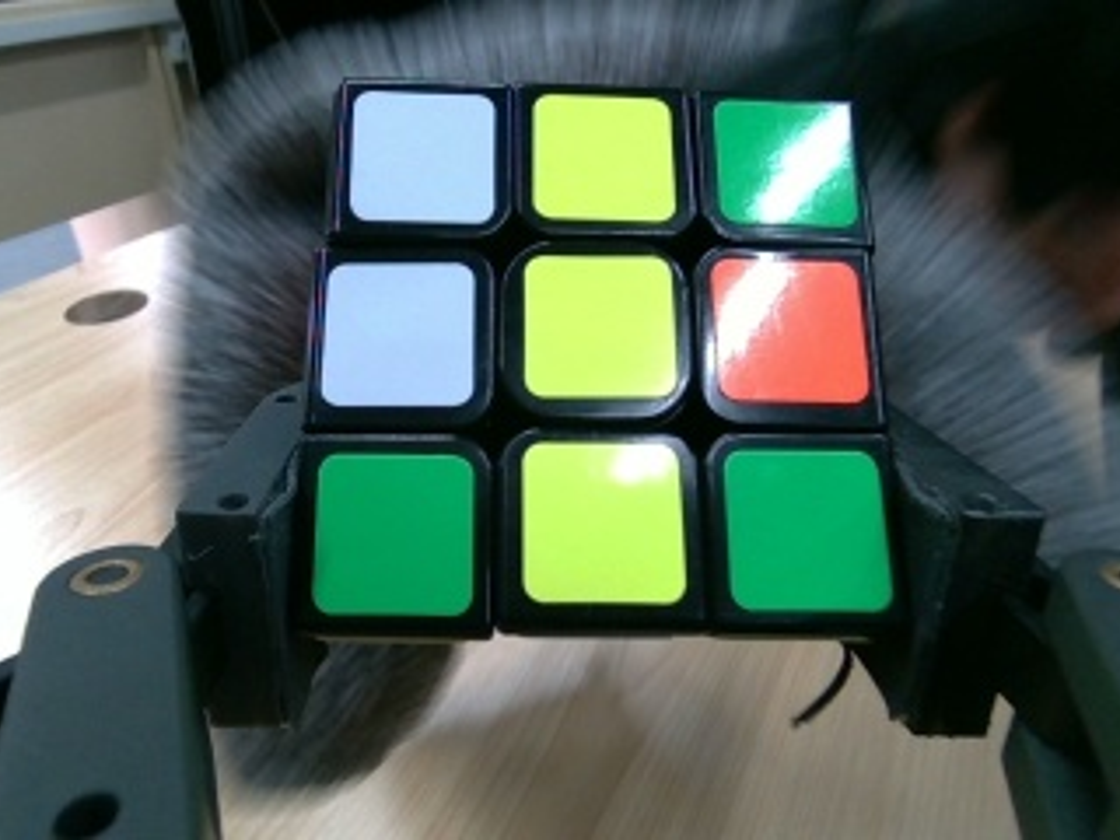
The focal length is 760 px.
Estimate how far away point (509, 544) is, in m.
0.078
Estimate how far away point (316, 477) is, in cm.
8.1
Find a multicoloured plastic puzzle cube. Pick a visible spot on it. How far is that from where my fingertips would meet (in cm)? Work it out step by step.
Where the fingertips would meet: pixel (553, 469), depth ≈ 11.4 cm
Multicoloured plastic puzzle cube: pixel (596, 456), depth ≈ 8.1 cm
Forward = object depth − fingertip depth = 8.1 − 11.4 = -3.3 cm
Right of the fingertips ≈ 0.2 cm
Down from the fingertips ≈ -0.4 cm
Distance = √(forward² + right² + down²) = √((-3.3)² + 0.2² + (-0.4)²) = 3.3 cm
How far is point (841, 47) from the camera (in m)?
0.123
